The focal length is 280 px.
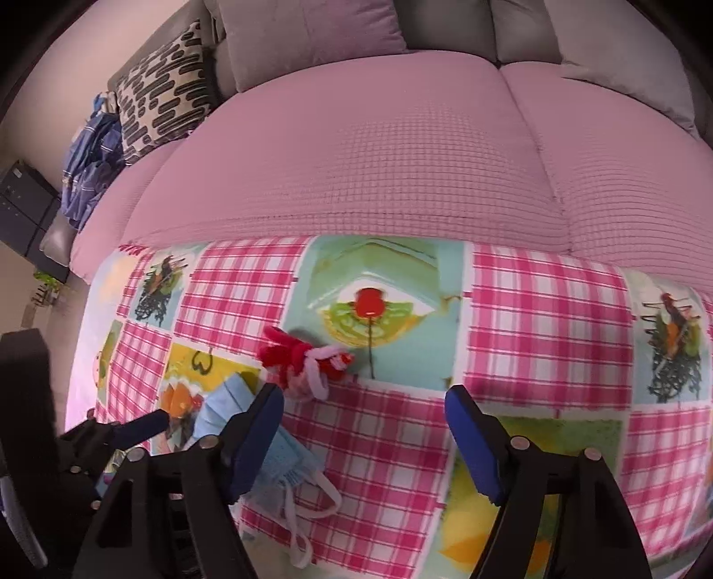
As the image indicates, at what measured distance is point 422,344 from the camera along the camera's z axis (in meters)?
0.155

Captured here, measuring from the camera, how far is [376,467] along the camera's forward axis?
0.137 metres

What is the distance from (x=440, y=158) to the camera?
229mm

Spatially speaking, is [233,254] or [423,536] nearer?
[423,536]

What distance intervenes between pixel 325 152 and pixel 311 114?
11.4cm

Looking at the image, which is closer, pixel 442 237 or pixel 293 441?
pixel 293 441

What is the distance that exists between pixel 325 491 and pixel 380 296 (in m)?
0.126

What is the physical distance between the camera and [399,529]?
0.392ft

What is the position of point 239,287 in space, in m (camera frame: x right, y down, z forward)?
(-0.099, -0.022, 0.207)

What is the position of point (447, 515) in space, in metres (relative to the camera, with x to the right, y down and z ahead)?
(0.048, 0.112, 0.117)

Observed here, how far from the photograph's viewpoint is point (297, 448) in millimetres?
144

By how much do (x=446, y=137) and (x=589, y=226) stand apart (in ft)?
0.566

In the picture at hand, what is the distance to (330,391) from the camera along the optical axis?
0.160 meters

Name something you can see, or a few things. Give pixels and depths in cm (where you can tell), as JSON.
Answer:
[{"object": "pink textured sofa seat", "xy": [366, 147], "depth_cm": 25.6}, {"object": "mask", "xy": [288, 458], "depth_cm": 13.6}, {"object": "black-and-cream patterned pillow", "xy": [165, 84]}]

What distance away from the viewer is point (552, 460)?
64 millimetres

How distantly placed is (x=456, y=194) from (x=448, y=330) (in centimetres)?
13.1

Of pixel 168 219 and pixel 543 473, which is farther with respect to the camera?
pixel 168 219

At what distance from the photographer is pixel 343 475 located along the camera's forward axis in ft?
0.459
